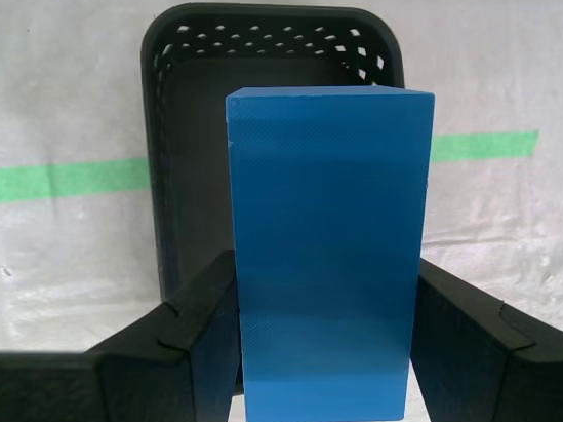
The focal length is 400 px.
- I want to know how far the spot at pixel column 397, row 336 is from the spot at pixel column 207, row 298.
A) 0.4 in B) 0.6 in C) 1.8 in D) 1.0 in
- C)
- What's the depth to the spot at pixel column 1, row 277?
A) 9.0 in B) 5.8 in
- A)
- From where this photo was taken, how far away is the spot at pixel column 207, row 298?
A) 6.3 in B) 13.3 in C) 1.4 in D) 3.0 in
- D)
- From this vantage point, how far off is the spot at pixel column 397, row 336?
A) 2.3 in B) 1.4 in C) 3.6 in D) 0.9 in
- C)
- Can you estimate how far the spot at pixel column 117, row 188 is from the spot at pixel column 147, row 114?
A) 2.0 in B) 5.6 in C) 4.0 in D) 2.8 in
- D)
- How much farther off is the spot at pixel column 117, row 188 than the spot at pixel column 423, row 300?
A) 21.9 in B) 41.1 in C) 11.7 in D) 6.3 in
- D)
